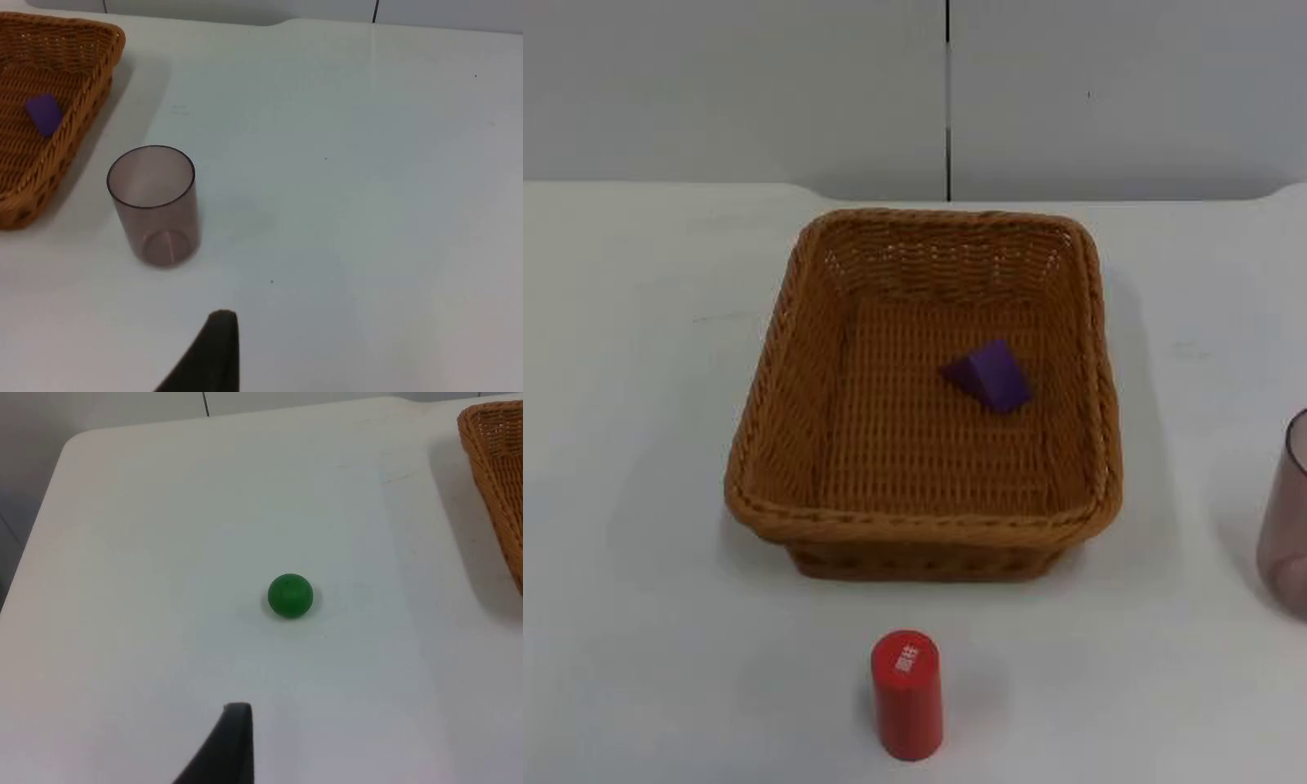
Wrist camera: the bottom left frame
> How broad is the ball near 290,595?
0.044 m
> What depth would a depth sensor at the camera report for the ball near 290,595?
0.470 m
